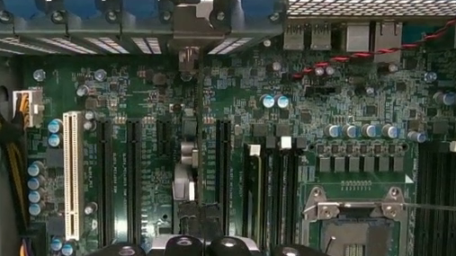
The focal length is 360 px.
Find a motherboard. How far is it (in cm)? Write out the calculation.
Location: (299, 157)
Endpoints: (27, 137), (421, 155)
Apparent size = √((421 - 27)² + (155 - 137)²) = 394 px
Real size ≈ 27.7 cm
Distance from the camera = focal length · real size / apparent size = 360 · 27.7 / 394 = 25.3 cm
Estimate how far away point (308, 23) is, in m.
0.22
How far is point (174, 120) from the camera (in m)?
0.24
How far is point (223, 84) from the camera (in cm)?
24.3
